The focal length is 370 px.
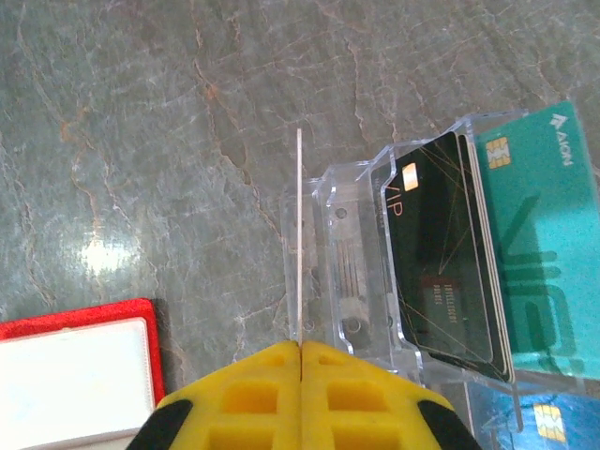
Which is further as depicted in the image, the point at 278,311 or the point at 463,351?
the point at 278,311

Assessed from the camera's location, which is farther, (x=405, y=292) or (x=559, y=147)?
(x=405, y=292)

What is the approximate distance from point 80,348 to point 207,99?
0.173 meters

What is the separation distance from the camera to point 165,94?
0.812ft

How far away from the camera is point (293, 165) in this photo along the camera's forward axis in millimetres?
237

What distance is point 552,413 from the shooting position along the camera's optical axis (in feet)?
0.398

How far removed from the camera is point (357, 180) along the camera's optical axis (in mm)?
234

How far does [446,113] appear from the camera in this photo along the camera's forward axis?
0.787 feet

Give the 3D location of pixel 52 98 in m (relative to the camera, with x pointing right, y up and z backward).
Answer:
(-0.173, 0.085, -0.249)

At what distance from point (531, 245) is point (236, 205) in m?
0.163

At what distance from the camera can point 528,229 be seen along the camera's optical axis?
0.130 metres

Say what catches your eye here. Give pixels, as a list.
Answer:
- pale card (298, 216)

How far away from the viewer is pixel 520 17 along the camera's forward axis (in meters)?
0.250

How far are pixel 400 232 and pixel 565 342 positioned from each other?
7.1 cm

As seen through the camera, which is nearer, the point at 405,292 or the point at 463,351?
the point at 463,351

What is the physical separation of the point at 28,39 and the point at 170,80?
108mm

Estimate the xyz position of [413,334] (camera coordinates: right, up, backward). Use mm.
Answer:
(47, -48, -155)

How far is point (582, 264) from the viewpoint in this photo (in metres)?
0.117
